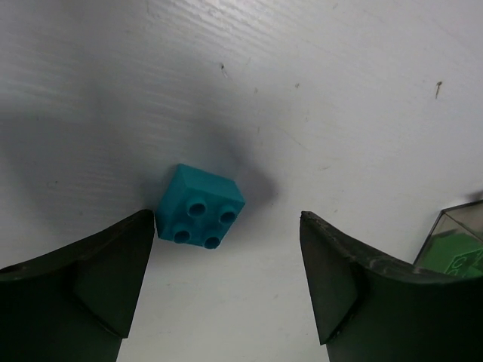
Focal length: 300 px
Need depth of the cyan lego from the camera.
About 12.7 centimeters.
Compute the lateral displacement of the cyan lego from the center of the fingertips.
Looks like 0.9 centimeters to the left.
